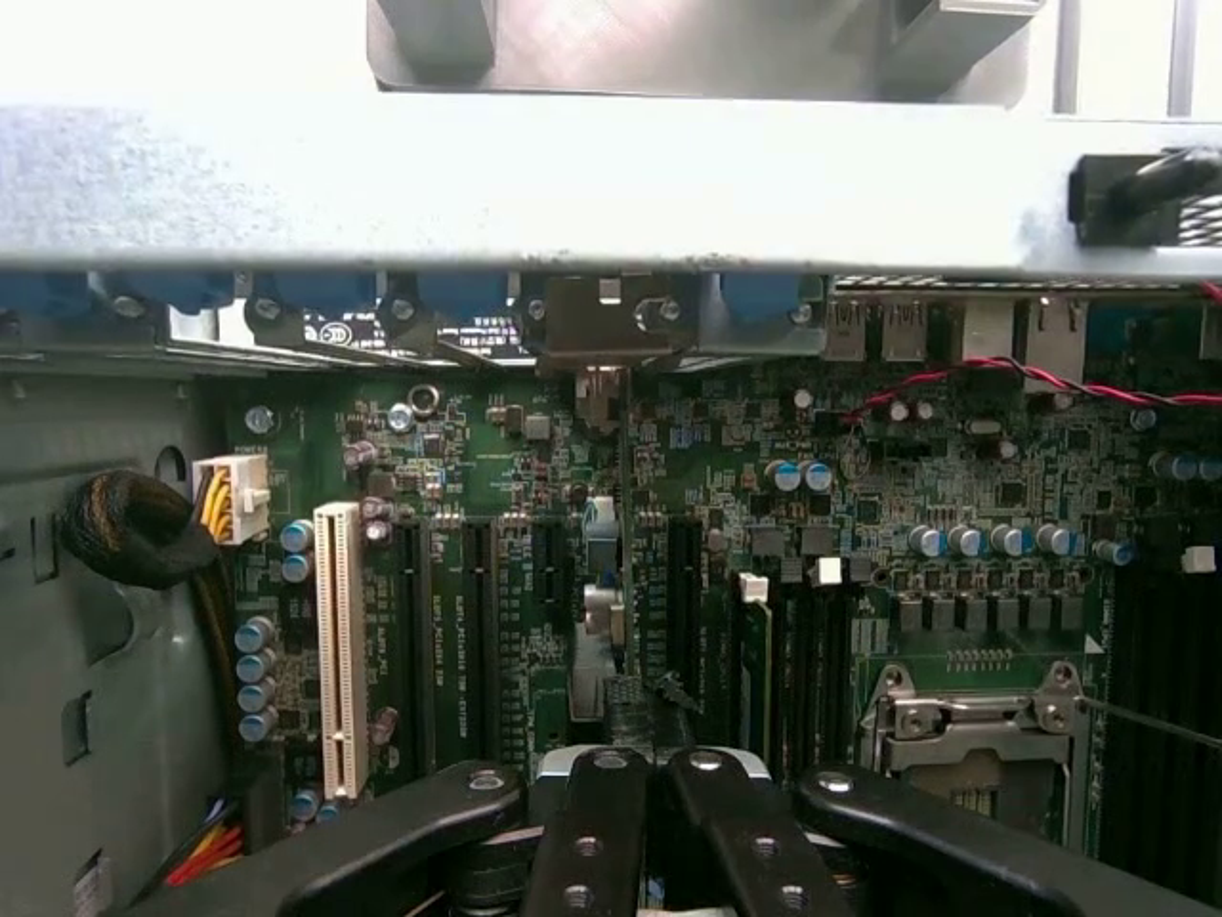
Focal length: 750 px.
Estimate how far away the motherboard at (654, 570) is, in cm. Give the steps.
True size ~ 27.4 cm
Endpoints: (234, 559), (1114, 584)
Size in pixels = sqrt((1114 - 234)**2 + (584 - 559)**2) = 880 px
Distance = focal length * true size / size in pixels = 750 * 27.4 / 880 = 23.4 cm
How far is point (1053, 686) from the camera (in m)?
0.239
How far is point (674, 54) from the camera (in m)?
0.234
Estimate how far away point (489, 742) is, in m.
0.231
